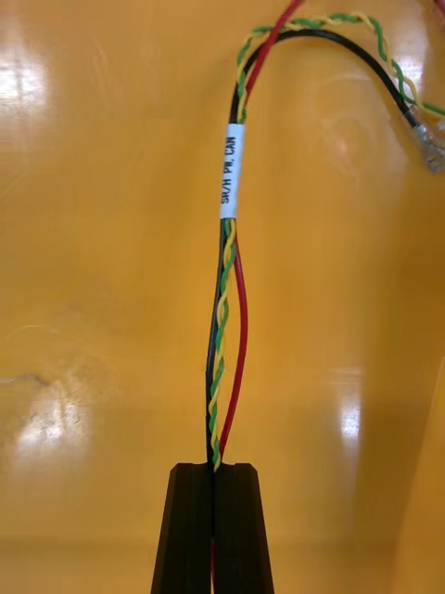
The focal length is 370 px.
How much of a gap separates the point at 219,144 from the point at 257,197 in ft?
0.068

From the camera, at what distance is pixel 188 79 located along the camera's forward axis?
111 millimetres

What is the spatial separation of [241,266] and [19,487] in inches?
5.46

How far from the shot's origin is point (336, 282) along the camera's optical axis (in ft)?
0.431

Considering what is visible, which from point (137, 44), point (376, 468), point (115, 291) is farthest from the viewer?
point (376, 468)

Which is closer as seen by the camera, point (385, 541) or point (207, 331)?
point (207, 331)

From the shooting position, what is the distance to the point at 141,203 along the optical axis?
0.401ft

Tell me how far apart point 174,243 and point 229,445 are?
0.286ft

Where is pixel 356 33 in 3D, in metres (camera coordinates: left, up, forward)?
(-0.042, 0.077, 0.107)

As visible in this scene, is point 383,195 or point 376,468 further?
point 376,468

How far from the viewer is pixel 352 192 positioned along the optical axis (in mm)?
122

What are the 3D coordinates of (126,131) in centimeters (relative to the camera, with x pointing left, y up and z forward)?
(2.8, 5.2, 11.5)

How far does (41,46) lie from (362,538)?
0.233 m

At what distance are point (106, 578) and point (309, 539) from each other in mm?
102

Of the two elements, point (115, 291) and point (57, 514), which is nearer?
point (115, 291)

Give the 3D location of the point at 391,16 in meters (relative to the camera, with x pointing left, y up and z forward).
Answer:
(-0.051, 0.081, 0.105)

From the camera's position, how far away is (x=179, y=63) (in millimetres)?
109

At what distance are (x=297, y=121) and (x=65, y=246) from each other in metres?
0.087

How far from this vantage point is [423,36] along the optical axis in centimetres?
10.7

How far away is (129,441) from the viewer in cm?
15.2

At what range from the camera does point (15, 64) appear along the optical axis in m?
0.109

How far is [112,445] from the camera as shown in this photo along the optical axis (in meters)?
0.153

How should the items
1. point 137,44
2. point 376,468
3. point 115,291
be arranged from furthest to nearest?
point 376,468, point 115,291, point 137,44
